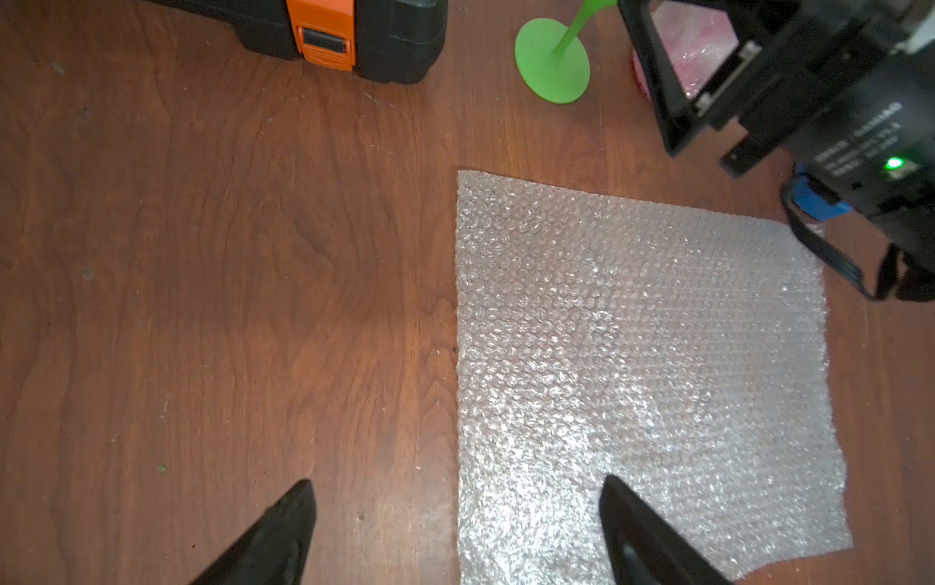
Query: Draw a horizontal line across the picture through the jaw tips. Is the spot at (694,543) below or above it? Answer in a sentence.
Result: In the picture, the spot at (694,543) is below the jaw tips.
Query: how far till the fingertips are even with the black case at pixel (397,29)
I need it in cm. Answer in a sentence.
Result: The axial distance from the jaws to the black case at pixel (397,29) is 17.9 cm.
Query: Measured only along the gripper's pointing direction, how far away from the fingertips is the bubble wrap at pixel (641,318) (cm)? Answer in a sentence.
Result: For the fingertips to be even with the bubble wrap at pixel (641,318), the arm must advance 18.1 cm.
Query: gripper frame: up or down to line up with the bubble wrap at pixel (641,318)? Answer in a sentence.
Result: In the gripper's frame, the vertical direction toward the bubble wrap at pixel (641,318) is down.
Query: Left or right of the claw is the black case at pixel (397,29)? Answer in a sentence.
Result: To center on the black case at pixel (397,29), the arm must translate left.
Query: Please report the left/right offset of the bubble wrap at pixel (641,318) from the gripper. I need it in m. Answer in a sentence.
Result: To be in line with the bubble wrap at pixel (641,318), the fingertips should slide 0.154 m to the right.
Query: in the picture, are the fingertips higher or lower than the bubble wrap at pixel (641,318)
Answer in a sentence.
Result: The fingertips are lower in the picture.
